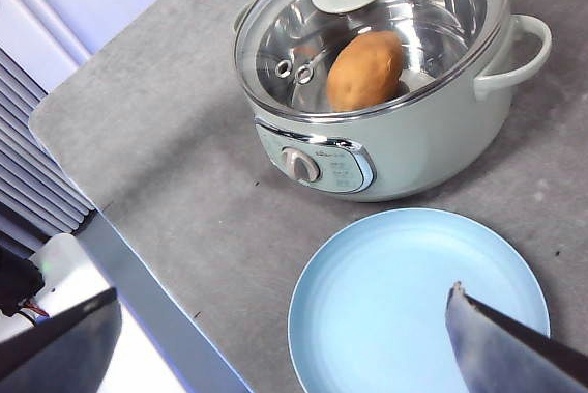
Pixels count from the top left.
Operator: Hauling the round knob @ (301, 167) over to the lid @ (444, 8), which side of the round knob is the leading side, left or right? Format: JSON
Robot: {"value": "right"}
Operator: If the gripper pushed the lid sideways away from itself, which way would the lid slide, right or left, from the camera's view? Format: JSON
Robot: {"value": "right"}
